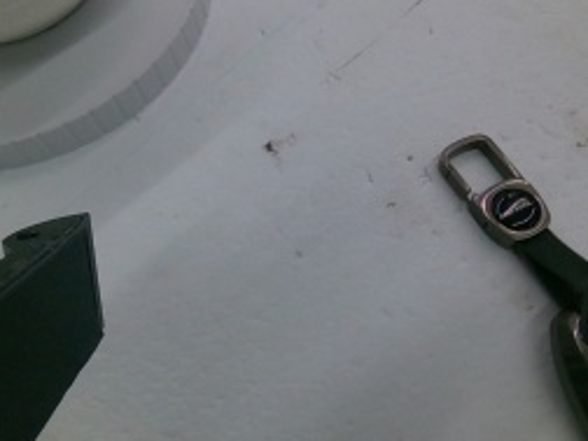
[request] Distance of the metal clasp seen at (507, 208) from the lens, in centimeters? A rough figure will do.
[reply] 17
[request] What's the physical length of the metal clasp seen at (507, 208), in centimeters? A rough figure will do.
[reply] 4
